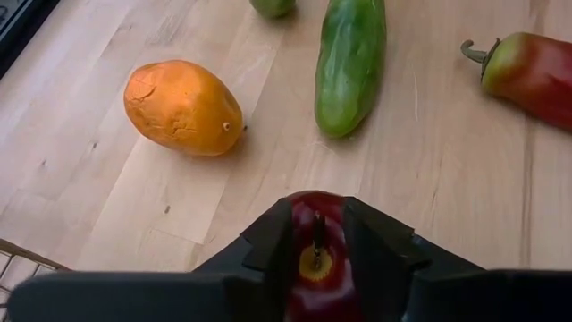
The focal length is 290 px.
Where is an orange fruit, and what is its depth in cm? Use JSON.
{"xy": [181, 105], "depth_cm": 17.3}
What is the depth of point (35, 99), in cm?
28.5
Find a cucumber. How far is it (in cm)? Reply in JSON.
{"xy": [354, 32], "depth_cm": 19.1}
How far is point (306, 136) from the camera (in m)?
0.214
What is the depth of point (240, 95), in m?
0.240
